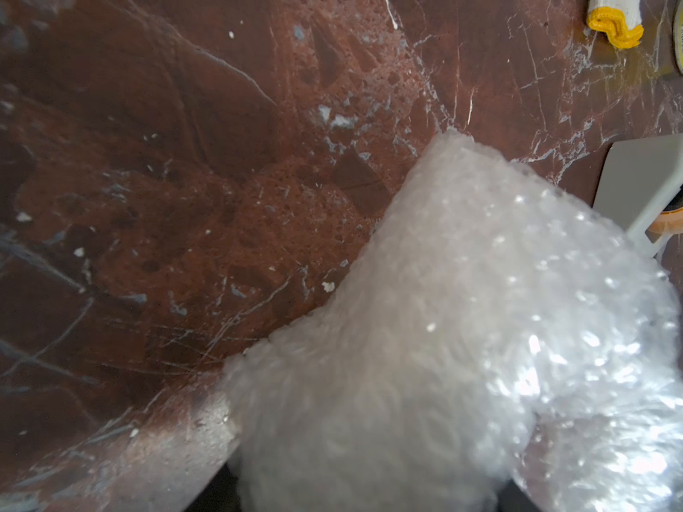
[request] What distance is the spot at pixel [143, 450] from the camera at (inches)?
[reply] In camera coordinates, the spot at pixel [143, 450] has a depth of 4.3 inches.
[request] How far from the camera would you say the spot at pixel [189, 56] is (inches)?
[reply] The distance from the camera to the spot at pixel [189, 56] is 4.2 inches.
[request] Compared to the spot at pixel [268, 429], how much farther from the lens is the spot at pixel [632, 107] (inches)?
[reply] The extra depth of the spot at pixel [632, 107] over the spot at pixel [268, 429] is 7.3 inches.
